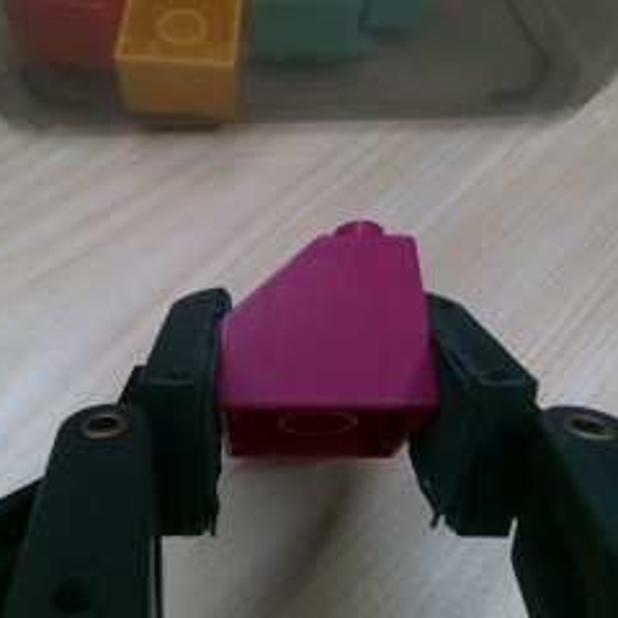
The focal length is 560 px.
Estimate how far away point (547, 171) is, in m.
0.16
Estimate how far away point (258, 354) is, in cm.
8.9
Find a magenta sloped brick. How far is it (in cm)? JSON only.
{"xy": [325, 359], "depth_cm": 8.8}
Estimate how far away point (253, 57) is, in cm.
14.6
